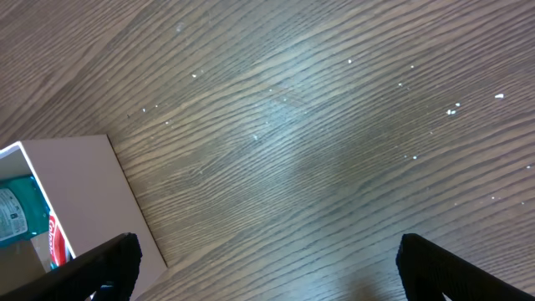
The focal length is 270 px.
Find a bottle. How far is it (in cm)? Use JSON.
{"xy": [25, 210], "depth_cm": 32.6}
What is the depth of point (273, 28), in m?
0.284
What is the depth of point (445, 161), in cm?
26.6
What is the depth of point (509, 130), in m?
0.252
